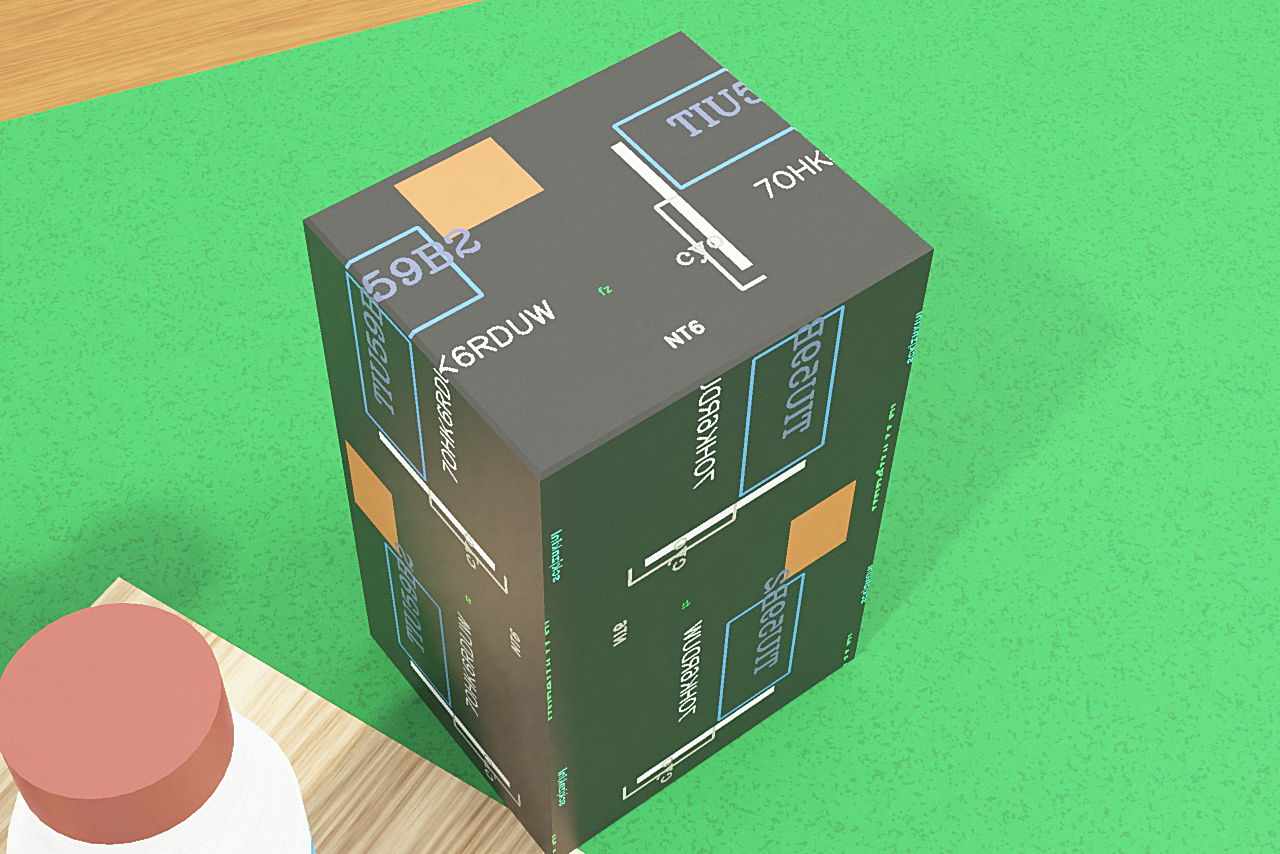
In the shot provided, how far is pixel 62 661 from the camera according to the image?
26.9 centimetres

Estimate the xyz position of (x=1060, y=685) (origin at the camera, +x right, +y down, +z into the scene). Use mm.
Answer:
(87, 53, 412)

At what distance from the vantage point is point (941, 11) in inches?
21.36

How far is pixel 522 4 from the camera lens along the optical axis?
0.54 metres

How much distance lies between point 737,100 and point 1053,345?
0.16 m

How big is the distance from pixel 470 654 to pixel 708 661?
0.144ft

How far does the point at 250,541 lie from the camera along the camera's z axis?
0.43m

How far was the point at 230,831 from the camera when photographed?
279 millimetres

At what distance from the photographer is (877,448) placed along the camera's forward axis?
35.3 centimetres

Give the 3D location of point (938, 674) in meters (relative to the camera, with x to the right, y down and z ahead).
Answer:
(0.062, 0.051, 0.413)

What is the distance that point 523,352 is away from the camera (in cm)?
30.1

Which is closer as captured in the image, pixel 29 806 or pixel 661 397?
pixel 29 806

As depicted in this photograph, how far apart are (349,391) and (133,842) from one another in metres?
0.10

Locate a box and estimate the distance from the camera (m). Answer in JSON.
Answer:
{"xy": [616, 425], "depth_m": 0.292}

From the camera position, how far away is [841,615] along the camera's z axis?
0.39 m

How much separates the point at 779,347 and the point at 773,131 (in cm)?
4.5

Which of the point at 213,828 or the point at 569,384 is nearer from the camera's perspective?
the point at 213,828
